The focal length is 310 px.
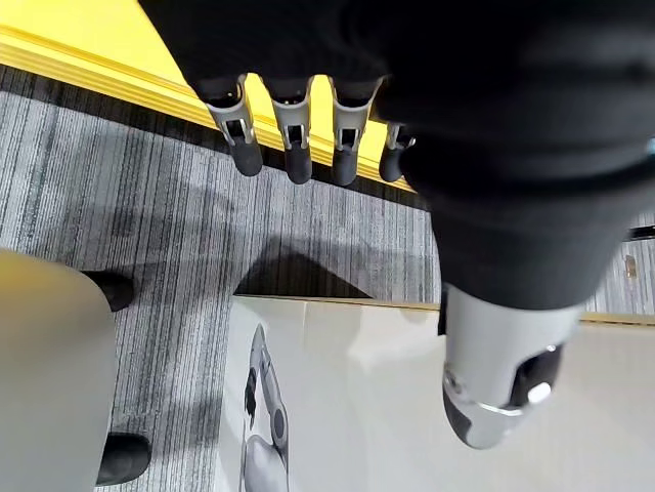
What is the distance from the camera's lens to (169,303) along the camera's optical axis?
534 mm

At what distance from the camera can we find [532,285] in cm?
6.7

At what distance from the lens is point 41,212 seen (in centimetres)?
48.1

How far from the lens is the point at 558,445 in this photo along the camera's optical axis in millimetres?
115

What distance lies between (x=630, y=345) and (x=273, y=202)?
24.21 inches

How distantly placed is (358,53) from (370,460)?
222 mm

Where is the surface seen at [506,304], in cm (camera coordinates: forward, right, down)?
(7.2, 3.9, 1.1)

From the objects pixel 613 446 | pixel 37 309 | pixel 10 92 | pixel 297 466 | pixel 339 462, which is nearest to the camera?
pixel 613 446

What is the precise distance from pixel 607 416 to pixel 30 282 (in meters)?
0.258

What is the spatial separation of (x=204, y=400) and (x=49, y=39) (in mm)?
539

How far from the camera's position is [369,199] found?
30.44 inches

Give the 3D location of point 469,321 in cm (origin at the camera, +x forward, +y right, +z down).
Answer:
(7.8, 3.3, 1.7)

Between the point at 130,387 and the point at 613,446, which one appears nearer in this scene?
the point at 613,446

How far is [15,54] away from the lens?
335 mm

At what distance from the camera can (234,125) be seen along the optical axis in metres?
0.132

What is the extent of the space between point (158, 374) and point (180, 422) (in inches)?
3.59

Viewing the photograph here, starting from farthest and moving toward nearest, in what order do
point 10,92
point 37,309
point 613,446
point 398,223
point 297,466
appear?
point 398,223 → point 10,92 → point 297,466 → point 37,309 → point 613,446

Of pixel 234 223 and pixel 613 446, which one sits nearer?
pixel 613 446

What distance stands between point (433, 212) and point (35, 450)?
18.5 cm

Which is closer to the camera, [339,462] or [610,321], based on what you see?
[610,321]

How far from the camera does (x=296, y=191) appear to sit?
0.682 meters

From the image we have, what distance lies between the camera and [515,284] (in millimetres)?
68

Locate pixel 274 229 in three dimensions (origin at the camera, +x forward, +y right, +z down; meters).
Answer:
(0.648, -0.131, -0.055)
